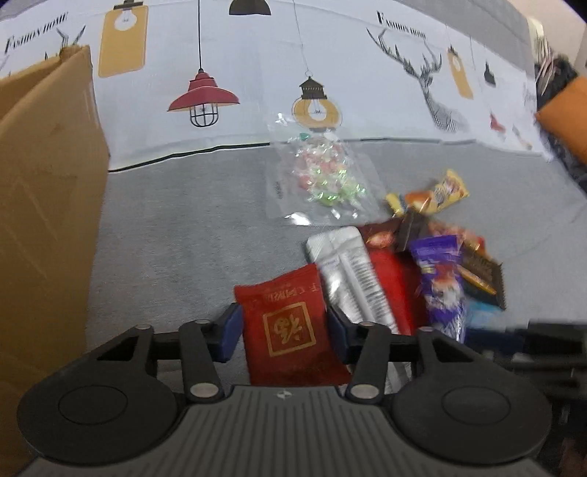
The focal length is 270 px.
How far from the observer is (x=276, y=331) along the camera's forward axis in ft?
0.457

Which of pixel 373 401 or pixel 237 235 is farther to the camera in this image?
pixel 237 235

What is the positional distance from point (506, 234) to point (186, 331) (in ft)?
1.148

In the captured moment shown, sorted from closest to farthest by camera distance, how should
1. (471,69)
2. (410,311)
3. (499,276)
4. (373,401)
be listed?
1. (373,401)
2. (410,311)
3. (499,276)
4. (471,69)

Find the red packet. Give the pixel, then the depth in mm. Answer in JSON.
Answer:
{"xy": [289, 330], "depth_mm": 139}

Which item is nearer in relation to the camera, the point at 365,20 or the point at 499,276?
the point at 499,276

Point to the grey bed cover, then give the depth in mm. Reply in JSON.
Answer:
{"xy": [176, 235], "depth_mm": 193}

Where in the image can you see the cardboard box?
(44, 205)

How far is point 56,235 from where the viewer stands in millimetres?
118

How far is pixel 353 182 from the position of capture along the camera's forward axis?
0.832 ft

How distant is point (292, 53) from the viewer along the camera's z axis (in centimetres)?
29.2

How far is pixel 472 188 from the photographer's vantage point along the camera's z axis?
0.297 m

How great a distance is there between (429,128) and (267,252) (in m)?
0.338

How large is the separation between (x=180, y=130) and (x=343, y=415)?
0.288 m

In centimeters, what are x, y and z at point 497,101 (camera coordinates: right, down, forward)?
(52.7, -36.1, 46.2)

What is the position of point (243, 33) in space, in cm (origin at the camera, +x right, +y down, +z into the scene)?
(-5.6, -26.9, 26.7)

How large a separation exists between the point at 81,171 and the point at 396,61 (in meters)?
0.458

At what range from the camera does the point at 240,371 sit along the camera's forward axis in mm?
137

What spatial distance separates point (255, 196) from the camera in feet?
0.743

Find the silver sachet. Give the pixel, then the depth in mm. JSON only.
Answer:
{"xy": [349, 271], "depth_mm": 187}

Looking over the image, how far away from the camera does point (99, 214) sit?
0.193m
